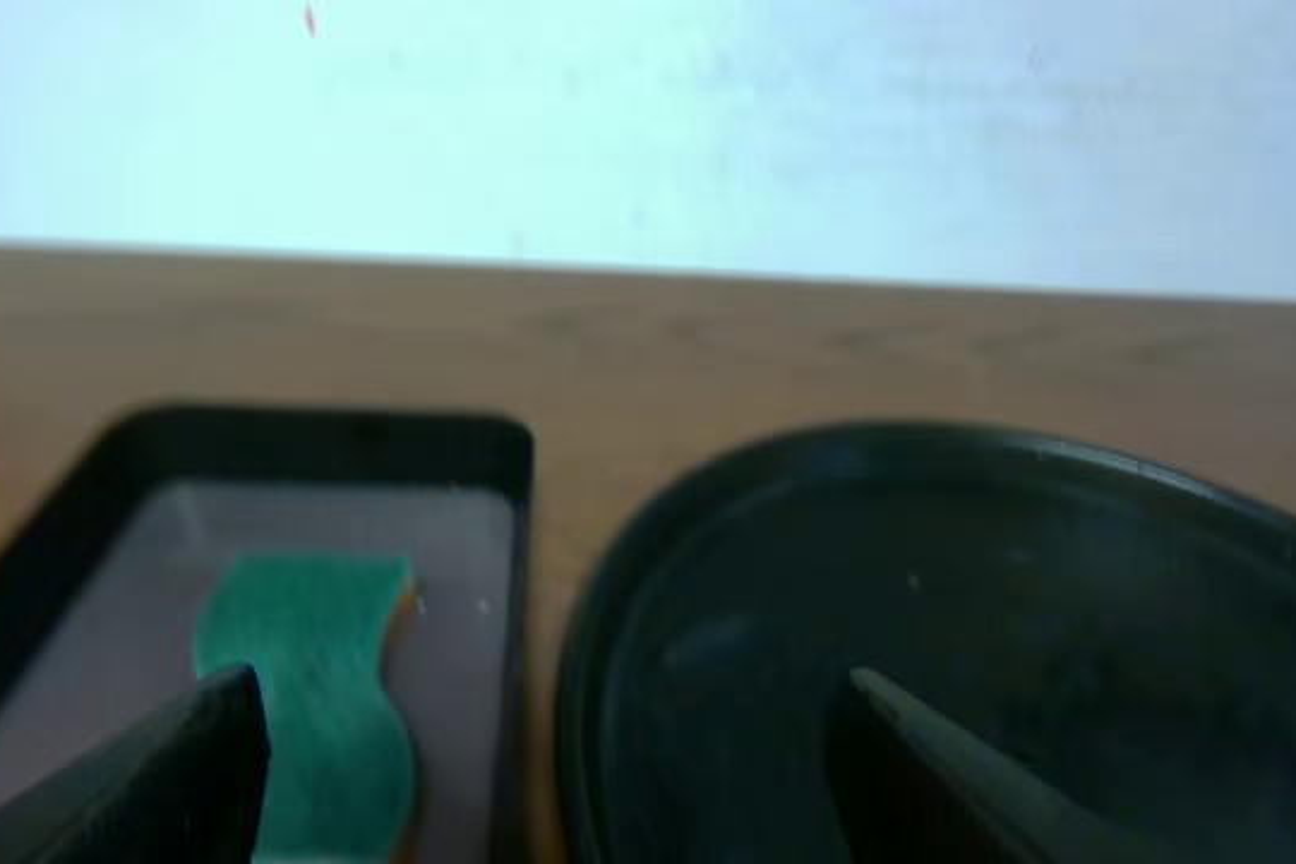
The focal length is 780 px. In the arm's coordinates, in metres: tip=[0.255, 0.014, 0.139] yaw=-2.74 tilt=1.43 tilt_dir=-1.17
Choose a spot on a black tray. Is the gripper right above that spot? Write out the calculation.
Black tray: pixel (1062, 586)
Going straight down, the gripper lands: below the image
Error right in the image ~ 0.221 m
Error up in the image ~ 0.173 m
Image right, in the arm's axes = (cos(yaw), sin(yaw)) = (cos(-2.74), sin(-2.74)) = (-0.920, -0.391)
Image up, in the arm's axes = (-sin(yaw), cos(yaw)) = (0.391, -0.920)
Move = error right * image right + error up * image up = 0.221 * (-0.920, -0.391) + 0.173 * (0.391, -0.920) = (-0.136, -0.246) m
New position = tip + move = (0.255, 0.014) + (-0.136, -0.246) = (0.119, -0.232) m
Length of the move = sqrt((-0.136)**2 + (-0.246)**2) = 0.281 m
Lined up (within 0.02 m)? 0.281 >= 0.02, so no
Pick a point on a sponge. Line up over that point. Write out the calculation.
Sponge: pixel (298, 613)
Going straight down, the gripper lands: below the image
Error right in the image ~ -0.080 m
Error up in the image ~ 0.126 m
Image right, in the arm's axes = (cos(yaw), sin(yaw)) = (cos(-2.74), sin(-2.74)) = (-0.920, -0.391)
Image up, in the arm's axes = (-sin(yaw), cos(yaw)) = (0.391, -0.920)
Move = error right * image right + error up * image up = -0.080 * (-0.920, -0.391) + 0.126 * (0.391, -0.920) = (0.123, -0.085) m
New position = tip + move = (0.255, 0.014) + (0.123, -0.085) = (0.378, -0.071) m
Length of the move = sqrt(0.123**2 + (-0.085)**2) = 0.150 m
Already lined up (within 0.02 m)? 0.150 >= 0.02, so no
